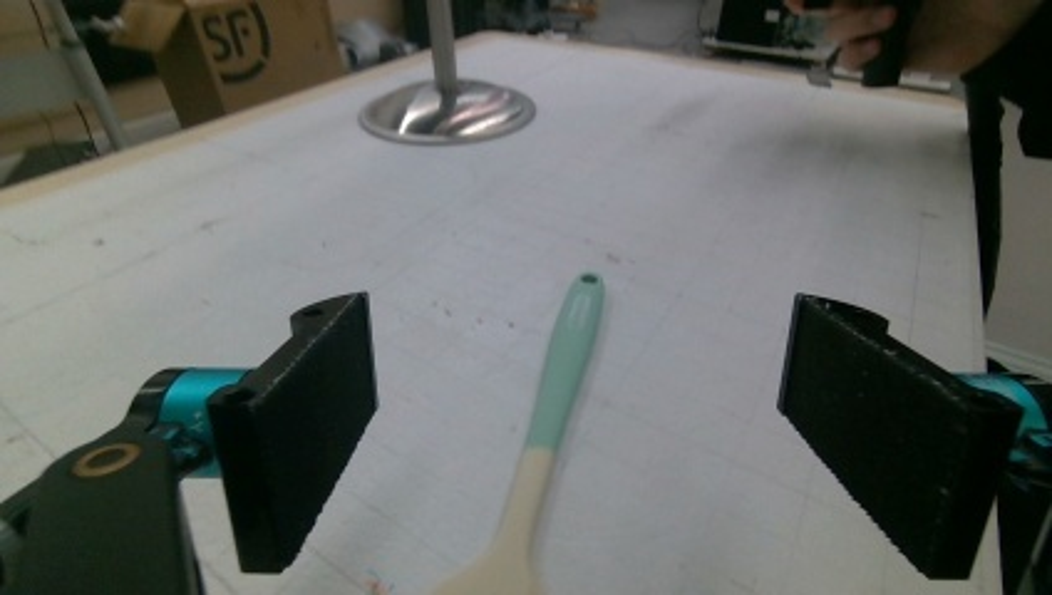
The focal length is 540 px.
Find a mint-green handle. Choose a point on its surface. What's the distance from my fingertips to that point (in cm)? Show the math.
Where the fingertips would meet: at (572, 333), depth ≈ 11.4 cm
Mint-green handle: at (574, 328), depth ≈ 23.1 cm
Ahead = object depth - fingertip depth = 23.1 - 11.4 = 11.7 cm
Right of the fingertips ≈ 1.1 cm
Down from the fingertips ≈ 0.6 cm
Distance = √(ahead² + right² + down²) = √(11.7² + 1.1² + 0.6²) = 11.8 cm
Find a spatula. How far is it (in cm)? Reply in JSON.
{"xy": [497, 566], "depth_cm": 15.7}
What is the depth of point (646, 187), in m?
0.349
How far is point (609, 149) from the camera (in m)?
0.398
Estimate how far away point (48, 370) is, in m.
0.219
